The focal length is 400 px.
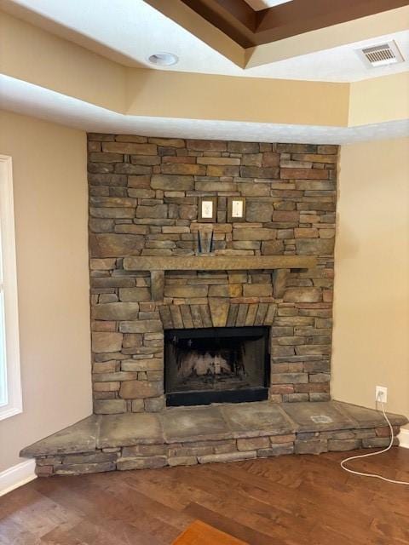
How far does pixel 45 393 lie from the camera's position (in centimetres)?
260

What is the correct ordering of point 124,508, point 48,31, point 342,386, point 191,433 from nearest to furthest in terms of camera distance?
point 48,31, point 124,508, point 191,433, point 342,386

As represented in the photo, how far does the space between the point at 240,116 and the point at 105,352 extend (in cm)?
183

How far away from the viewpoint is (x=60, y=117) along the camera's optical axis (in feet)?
7.71

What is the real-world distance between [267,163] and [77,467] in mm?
2407

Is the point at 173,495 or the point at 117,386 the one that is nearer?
the point at 173,495

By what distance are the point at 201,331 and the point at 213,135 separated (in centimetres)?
142

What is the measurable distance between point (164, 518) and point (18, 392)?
44.1 inches

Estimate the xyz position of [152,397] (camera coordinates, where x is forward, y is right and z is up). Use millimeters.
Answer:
(2938, -379, -917)

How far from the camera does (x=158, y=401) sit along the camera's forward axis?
295 centimetres

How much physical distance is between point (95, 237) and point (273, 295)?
1367mm

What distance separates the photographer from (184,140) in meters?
2.80

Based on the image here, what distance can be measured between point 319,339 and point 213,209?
4.29 ft

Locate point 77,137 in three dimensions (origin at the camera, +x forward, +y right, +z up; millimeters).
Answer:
(2656, -841, 898)

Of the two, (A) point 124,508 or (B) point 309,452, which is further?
(B) point 309,452

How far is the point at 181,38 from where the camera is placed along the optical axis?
1.84 m

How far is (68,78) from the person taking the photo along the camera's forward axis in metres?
1.95

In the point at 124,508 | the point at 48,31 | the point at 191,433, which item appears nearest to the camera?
the point at 48,31

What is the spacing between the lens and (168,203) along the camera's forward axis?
283 centimetres

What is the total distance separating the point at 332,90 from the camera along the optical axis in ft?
8.01

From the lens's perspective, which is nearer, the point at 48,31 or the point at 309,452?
the point at 48,31

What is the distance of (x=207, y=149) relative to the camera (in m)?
2.84

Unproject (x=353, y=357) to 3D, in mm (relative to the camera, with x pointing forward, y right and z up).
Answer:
(3074, 1144, -652)
